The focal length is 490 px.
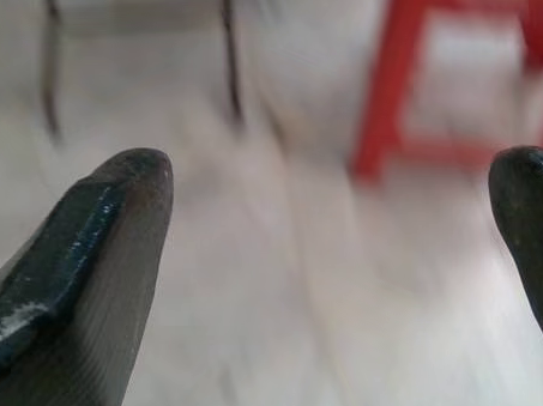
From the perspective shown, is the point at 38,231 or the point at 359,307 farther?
the point at 359,307

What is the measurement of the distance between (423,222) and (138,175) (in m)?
0.84

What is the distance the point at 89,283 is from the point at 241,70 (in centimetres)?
106.9

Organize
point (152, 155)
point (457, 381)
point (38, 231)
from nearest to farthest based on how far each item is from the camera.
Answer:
point (38, 231)
point (152, 155)
point (457, 381)

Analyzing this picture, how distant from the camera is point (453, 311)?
2.621 feet

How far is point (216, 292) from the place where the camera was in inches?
33.42

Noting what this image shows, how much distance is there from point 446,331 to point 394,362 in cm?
9.7

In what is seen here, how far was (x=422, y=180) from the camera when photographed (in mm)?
897

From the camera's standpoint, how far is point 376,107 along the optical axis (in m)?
0.75

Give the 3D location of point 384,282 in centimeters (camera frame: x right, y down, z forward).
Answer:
(18.8, 13.1, 82.9)

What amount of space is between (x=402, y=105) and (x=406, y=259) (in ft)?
0.87

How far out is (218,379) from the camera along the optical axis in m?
0.79

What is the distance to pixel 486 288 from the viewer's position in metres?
0.81

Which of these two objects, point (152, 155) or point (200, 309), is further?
point (200, 309)

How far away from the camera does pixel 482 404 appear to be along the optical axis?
2.389 ft

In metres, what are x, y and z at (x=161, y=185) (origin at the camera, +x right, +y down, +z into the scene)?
(-0.021, -0.003, 0.091)

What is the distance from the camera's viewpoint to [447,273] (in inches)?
32.46

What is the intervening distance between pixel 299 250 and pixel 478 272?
0.30 m

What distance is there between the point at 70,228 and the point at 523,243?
7.8cm

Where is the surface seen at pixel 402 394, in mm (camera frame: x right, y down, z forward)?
(195, 286, 749)

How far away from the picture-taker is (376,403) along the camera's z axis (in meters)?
0.75

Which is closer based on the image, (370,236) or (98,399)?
(98,399)

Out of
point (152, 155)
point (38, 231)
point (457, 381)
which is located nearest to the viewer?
point (38, 231)
